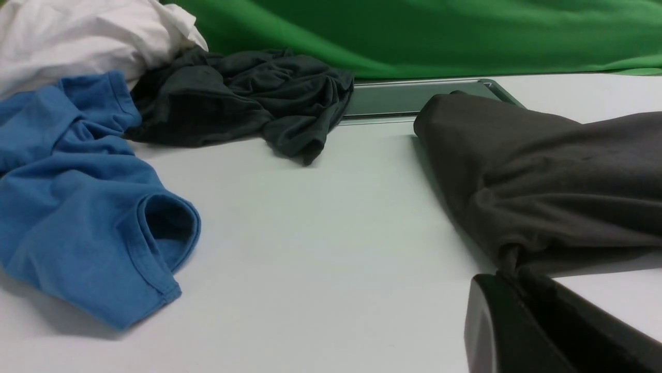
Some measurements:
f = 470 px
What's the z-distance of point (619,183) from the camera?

About 35.2 cm.

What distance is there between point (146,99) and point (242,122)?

About 9.8 cm.

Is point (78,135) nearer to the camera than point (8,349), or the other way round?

Point (8,349).

